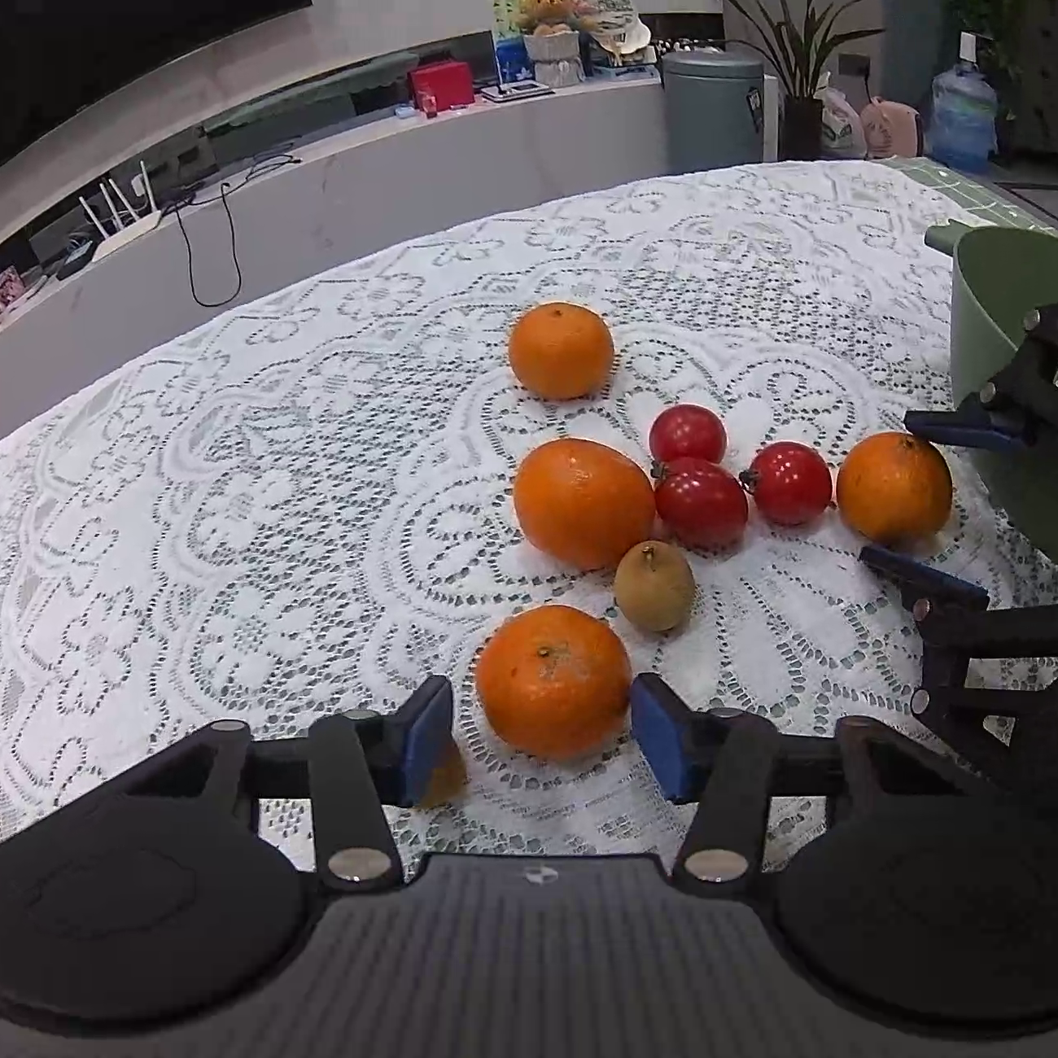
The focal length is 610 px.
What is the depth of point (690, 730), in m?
0.107
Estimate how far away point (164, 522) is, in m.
0.265
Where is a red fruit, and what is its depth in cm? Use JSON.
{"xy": [788, 479], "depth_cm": 19.7}
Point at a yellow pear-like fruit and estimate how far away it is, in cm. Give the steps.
Location: (652, 582)
Edges: (646, 631), (663, 543)
Apparent size = sqrt((663 - 646)**2 + (631 - 543)**2) = 90 px
Real size ~ 2.8 cm
Depth = focal length * real size / apparent size = 610 * 2.8 / 90 = 19.0 cm
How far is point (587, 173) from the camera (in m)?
1.351
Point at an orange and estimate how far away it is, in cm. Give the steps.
Location: (553, 674)
Edges: (526, 611), (584, 754)
Apparent size = sqrt((584 - 526)**2 + (754 - 611)**2) = 154 px
Real size ~ 4.2 cm
Depth = focal length * real size / apparent size = 610 * 4.2 / 154 = 16.6 cm
